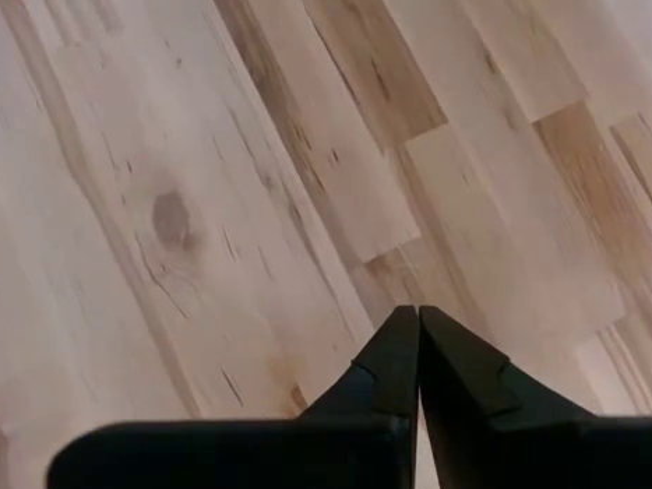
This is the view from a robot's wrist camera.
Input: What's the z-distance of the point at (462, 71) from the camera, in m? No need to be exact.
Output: 0.25 metres.
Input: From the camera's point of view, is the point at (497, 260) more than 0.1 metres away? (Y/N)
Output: Y.
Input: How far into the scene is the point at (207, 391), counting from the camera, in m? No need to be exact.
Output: 0.21 metres.
